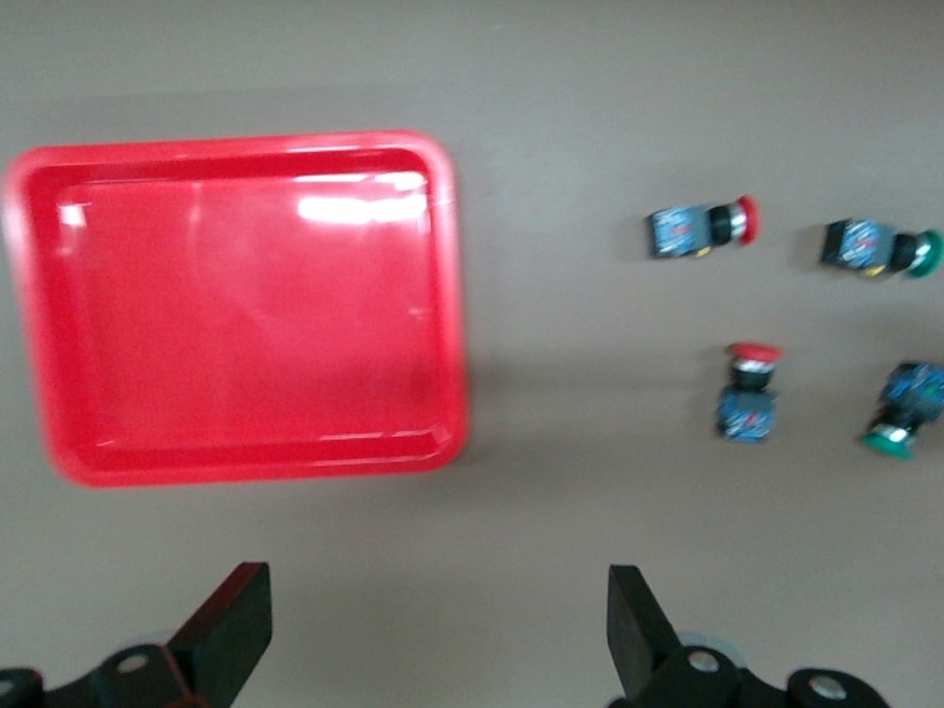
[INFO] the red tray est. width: 334 millimetres
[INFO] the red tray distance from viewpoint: 464 millimetres
